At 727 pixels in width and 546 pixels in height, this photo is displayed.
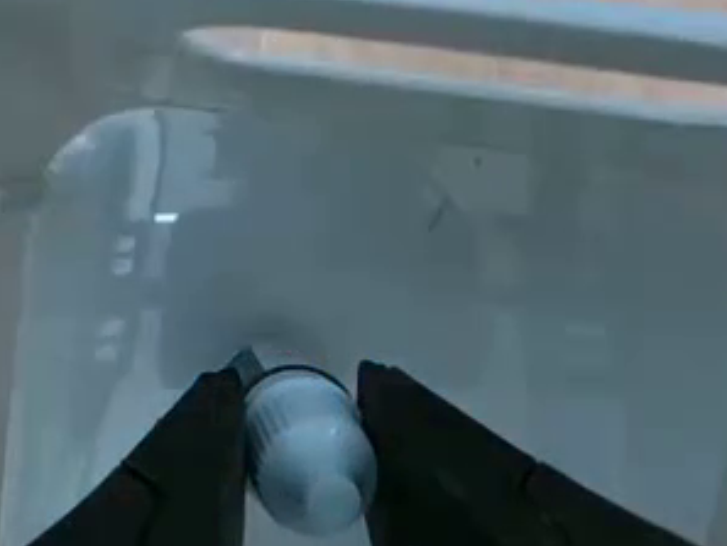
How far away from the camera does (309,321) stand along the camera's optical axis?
5.09 inches

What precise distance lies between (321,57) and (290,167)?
0.018m

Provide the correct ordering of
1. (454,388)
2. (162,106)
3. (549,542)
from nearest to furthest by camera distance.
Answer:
1. (549,542)
2. (162,106)
3. (454,388)

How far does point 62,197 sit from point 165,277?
2.0 centimetres

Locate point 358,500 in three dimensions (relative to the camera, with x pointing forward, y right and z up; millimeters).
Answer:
(88, -1, -25)

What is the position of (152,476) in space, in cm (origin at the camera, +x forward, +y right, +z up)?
(7.1, -1.9, -1.9)

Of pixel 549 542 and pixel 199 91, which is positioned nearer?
pixel 549 542

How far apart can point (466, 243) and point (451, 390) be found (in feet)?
0.082

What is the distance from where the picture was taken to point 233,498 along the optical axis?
0.249ft

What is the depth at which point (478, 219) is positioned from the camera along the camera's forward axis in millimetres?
133

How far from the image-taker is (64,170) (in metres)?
0.114

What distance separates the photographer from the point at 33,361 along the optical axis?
0.119 m

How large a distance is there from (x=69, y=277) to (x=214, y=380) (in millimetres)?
34

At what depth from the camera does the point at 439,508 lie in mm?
76

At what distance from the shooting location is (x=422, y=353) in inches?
5.34

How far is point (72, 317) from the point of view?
0.387 ft

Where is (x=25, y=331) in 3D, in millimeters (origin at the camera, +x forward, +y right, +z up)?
(117, -53, -9)

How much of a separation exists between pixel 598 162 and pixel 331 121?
4.4 centimetres

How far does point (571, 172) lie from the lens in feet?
0.441

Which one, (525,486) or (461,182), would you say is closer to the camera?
(525,486)

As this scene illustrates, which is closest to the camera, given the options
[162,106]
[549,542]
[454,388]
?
[549,542]

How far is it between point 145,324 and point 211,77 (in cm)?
3.9

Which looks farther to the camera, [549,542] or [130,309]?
[130,309]
